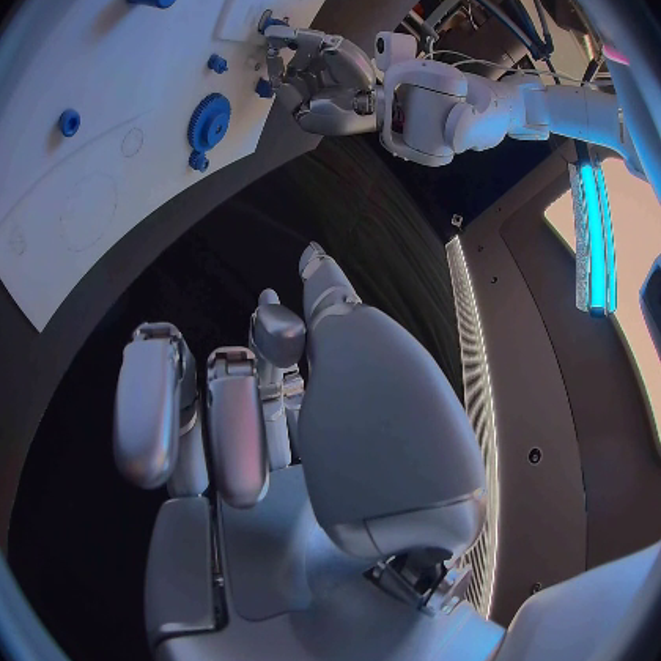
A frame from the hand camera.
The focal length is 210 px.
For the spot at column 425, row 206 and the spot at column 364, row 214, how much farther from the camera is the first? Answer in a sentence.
My estimate is 140 cm.
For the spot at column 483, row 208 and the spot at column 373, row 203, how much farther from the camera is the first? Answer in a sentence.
My estimate is 90 cm.
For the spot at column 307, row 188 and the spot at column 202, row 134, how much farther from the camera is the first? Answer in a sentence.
My estimate is 75 cm.
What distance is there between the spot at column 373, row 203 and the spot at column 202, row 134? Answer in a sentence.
The distance is about 153 cm.
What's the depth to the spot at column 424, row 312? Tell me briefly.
Around 133 cm.
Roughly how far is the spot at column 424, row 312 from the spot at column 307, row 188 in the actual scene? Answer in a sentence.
That's roughly 94 cm.
